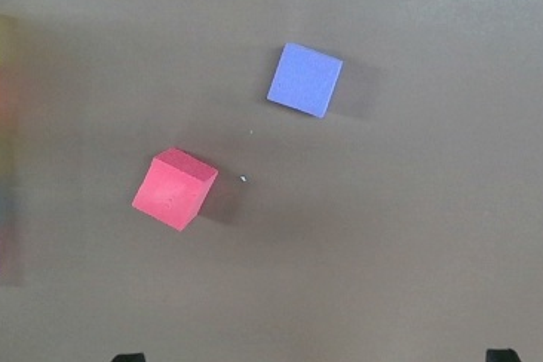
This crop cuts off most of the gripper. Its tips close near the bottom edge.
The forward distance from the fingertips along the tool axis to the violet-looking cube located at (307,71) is 43.0 centimetres.
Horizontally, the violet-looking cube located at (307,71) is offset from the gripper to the left.
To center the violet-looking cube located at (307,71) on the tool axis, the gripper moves 3.3 centimetres left and 9.2 centimetres up.
